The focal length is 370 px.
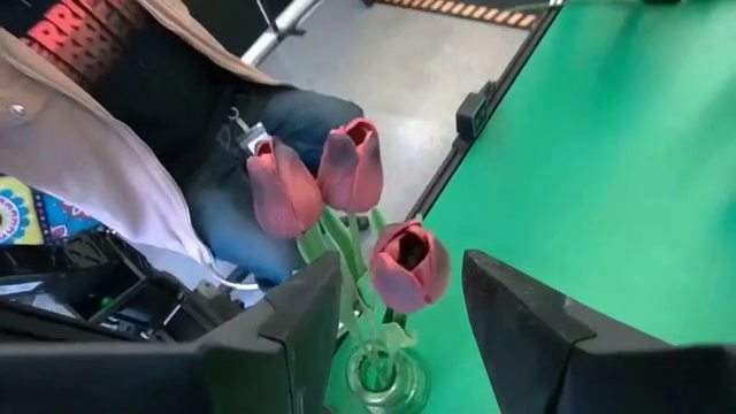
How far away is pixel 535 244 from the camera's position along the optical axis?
0.456m

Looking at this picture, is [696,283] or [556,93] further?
[556,93]

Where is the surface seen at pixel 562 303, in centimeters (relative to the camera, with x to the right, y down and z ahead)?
(3.9, 1.9, 7.3)

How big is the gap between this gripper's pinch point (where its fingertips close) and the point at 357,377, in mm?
233

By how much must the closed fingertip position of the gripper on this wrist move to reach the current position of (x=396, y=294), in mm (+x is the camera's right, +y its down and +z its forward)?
(0, 14, 23)

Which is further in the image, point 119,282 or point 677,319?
point 119,282

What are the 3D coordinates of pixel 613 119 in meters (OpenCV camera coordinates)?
(0.346, -0.120, 0.517)

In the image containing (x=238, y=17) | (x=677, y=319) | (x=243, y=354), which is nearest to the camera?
(x=243, y=354)

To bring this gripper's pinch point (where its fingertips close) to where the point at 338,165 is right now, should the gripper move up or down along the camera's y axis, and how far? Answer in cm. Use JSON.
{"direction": "up", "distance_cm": 3.7}

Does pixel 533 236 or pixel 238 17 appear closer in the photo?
pixel 533 236

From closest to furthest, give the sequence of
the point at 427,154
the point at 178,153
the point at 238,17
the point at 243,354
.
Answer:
the point at 243,354
the point at 178,153
the point at 427,154
the point at 238,17

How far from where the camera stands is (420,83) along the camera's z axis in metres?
1.824

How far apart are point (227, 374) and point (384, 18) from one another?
7.892 ft

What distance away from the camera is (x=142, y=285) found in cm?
44.0

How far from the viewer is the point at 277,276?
0.737 metres

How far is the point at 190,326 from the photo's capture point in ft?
1.587

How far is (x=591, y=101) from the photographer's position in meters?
0.540

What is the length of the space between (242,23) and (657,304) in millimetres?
2394

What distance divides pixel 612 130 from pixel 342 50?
1852 millimetres

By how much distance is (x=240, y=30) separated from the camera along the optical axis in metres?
2.201

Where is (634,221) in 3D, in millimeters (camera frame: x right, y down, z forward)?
(319, 20, 440)

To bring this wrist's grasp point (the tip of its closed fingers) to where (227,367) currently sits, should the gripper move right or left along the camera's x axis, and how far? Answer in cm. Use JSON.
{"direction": "left", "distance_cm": 2.5}

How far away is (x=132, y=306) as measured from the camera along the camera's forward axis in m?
0.445

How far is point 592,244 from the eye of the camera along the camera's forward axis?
0.438 meters

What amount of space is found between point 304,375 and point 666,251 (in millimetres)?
492

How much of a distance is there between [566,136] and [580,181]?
7.6 centimetres

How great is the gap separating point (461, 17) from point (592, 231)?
1.898m
